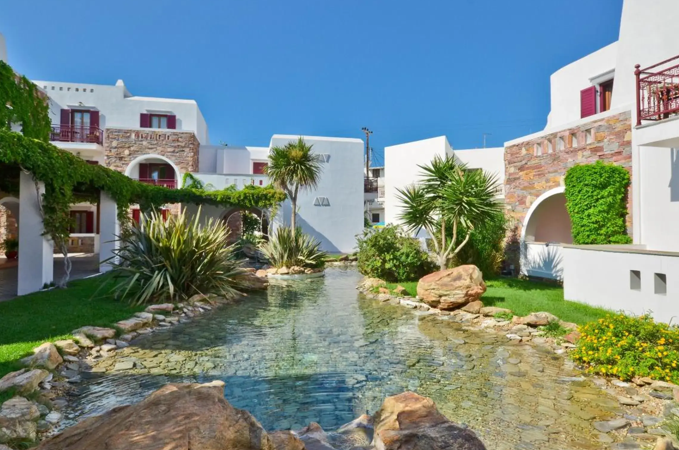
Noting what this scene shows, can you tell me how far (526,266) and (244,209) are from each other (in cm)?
1356

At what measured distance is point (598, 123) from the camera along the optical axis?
10.2 m

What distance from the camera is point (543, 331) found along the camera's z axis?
7045mm

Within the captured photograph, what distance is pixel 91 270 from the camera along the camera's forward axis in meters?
14.2

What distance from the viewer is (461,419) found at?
4.21 meters

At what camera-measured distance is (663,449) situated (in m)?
3.05

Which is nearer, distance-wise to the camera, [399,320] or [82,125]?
[399,320]

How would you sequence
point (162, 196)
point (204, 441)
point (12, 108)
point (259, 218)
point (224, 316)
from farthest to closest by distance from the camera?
point (259, 218) → point (162, 196) → point (12, 108) → point (224, 316) → point (204, 441)

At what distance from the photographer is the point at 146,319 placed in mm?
7631

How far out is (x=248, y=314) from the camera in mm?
9011

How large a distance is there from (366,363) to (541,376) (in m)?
2.27

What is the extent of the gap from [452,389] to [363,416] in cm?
153

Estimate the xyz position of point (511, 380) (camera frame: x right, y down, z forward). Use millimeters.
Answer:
(2153, 1937, 5252)

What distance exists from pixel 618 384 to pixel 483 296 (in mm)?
4724

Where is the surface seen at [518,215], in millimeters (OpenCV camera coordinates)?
(5654, -328, 12981)

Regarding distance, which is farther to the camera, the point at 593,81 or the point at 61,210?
the point at 593,81

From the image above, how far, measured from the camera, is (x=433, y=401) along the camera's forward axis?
12.9 ft

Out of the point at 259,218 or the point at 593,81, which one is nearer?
the point at 593,81

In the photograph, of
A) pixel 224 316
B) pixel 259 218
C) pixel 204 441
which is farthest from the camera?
pixel 259 218

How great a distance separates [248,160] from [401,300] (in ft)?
64.1

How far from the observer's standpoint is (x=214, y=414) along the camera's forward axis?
2.62m

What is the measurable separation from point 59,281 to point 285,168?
9.54m

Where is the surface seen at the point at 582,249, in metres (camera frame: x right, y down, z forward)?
(5.03, 0.50, 8.57)
